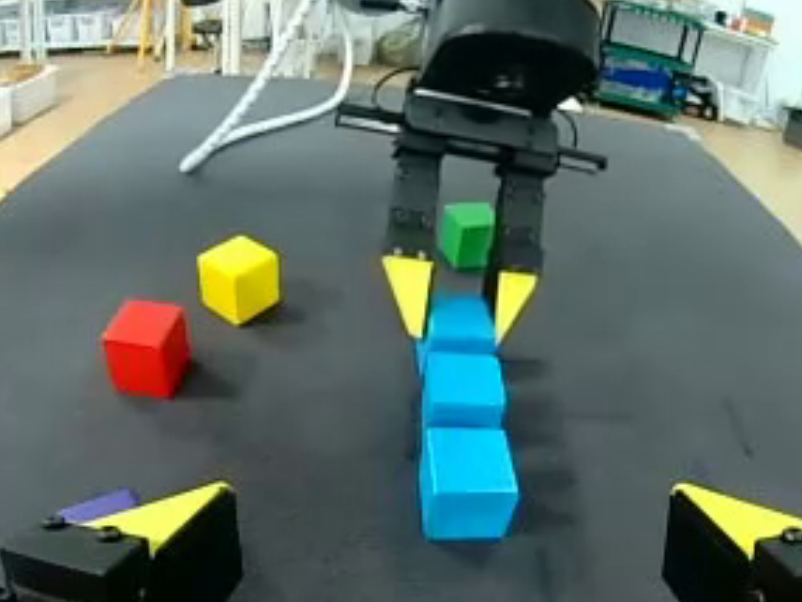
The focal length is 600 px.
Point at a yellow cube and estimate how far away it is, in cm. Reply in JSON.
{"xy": [240, 271], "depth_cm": 27.3}
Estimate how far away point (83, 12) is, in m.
3.518
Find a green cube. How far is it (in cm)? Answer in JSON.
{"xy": [465, 237], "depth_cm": 35.5}
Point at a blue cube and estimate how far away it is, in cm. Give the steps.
Location: (465, 468)
Opposite edges: (420, 483), (516, 483)
Size in the image = 516 − 420 = 96 px
Real size ≈ 3.2 cm
Depth = focal length × real size / size in the image = 600 × 3.2 / 96 = 20.0 cm
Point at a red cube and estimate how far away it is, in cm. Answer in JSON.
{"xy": [147, 336], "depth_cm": 22.2}
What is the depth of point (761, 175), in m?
3.186
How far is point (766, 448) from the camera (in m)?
0.265
